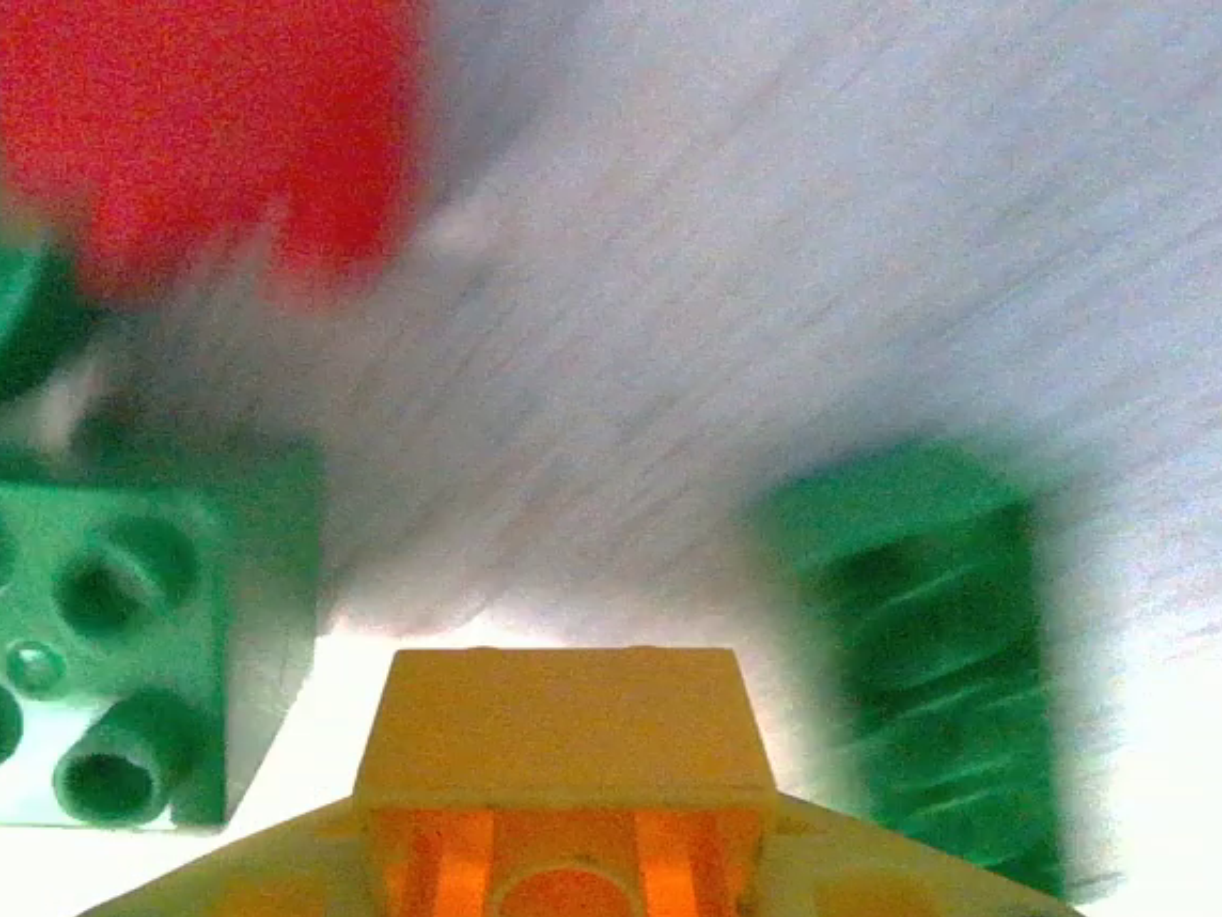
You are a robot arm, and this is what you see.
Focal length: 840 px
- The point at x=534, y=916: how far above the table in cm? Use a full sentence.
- Relative to the table, the height of the point at x=534, y=916 is 4.8cm.
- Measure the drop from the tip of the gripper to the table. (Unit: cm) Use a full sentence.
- The tool tip's height over the table is 2.9cm.
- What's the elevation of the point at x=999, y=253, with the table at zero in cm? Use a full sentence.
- Relative to the table, the height of the point at x=999, y=253 is 0.0cm.
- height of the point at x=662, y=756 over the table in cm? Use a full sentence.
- Measured up from the table, the point at x=662, y=756 is at 4.6cm.
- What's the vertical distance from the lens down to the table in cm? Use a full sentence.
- The lens's height over the table is 10.3cm.
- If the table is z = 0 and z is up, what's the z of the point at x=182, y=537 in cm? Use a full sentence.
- Relative to the table, the height of the point at x=182, y=537 is 3.3cm.
